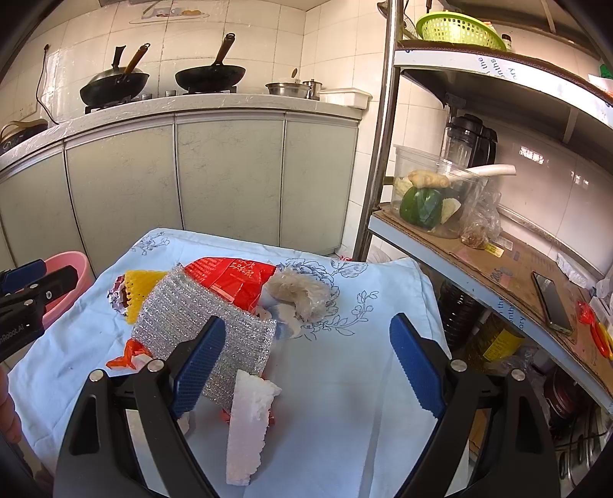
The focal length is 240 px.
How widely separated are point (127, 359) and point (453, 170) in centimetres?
58.4

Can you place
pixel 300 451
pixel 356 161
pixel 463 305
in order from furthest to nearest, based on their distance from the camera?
pixel 356 161, pixel 463 305, pixel 300 451

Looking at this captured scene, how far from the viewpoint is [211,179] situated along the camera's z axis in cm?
72.8

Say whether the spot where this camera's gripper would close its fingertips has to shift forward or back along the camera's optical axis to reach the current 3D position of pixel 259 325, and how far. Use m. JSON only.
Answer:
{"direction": "forward", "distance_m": 0.038}

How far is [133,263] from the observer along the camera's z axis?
31.6cm

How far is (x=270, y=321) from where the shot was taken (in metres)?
0.168

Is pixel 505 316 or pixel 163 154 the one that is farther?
pixel 163 154

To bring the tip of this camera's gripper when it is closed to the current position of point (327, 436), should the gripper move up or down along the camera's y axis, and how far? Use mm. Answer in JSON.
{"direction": "down", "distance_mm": 122}

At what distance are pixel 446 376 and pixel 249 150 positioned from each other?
84.0 cm

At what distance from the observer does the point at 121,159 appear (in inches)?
20.03

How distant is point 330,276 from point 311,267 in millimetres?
32

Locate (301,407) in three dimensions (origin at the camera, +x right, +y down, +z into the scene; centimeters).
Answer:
(-0.5, 14.1, 18.3)

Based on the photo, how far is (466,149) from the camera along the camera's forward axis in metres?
0.482

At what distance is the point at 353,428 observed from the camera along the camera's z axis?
0.165 metres

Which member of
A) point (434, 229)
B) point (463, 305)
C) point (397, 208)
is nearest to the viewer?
point (434, 229)

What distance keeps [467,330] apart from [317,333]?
0.625 m

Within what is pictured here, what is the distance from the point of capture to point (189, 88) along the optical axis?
0.696 meters

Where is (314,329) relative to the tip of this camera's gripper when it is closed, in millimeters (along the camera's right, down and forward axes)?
(7, 53, 139)

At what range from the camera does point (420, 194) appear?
425 millimetres

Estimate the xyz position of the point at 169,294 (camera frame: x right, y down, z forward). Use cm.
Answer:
(-12.6, 3.8, 18.8)

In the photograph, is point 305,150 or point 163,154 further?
point 305,150

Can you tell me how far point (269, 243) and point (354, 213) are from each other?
448mm

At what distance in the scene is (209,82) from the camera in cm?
69.6

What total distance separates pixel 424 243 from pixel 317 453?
398 mm

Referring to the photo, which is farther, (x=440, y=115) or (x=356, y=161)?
(x=356, y=161)

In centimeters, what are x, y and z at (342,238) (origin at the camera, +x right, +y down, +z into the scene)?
(18.8, -8.1, 127.0)

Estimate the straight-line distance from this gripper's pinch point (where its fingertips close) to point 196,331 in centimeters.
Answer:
10.4
